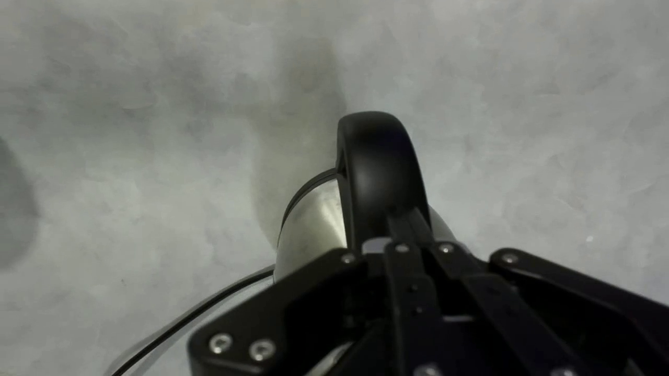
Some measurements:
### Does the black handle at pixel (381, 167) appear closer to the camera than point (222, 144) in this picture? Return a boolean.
true

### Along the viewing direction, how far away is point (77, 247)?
40.0 centimetres, roughly.

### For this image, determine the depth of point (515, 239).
42.3 centimetres or so.

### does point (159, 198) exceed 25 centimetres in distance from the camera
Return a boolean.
true

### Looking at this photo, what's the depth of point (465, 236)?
Close to 41.9 centimetres.

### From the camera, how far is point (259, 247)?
Looks like 41.0 centimetres.

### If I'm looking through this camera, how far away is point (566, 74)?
The depth is 38.1 centimetres.

